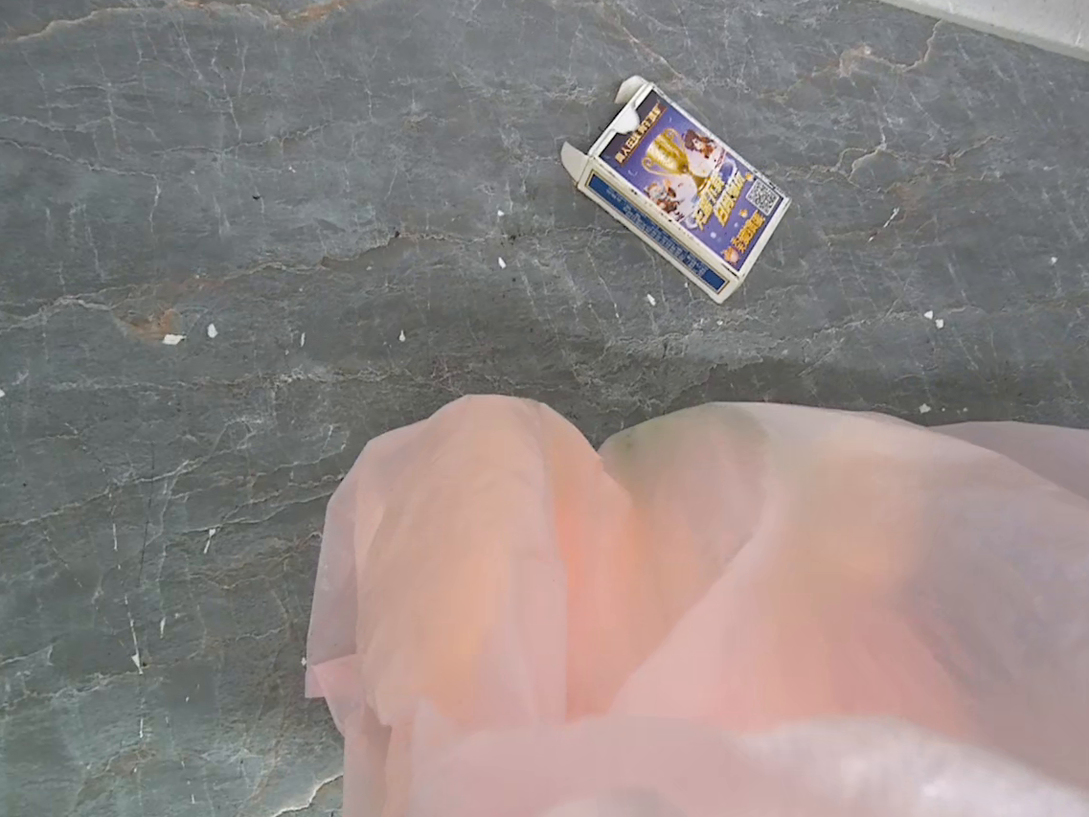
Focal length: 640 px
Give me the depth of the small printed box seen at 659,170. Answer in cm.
30.1
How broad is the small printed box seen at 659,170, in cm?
6.3
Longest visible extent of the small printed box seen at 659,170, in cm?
8.9
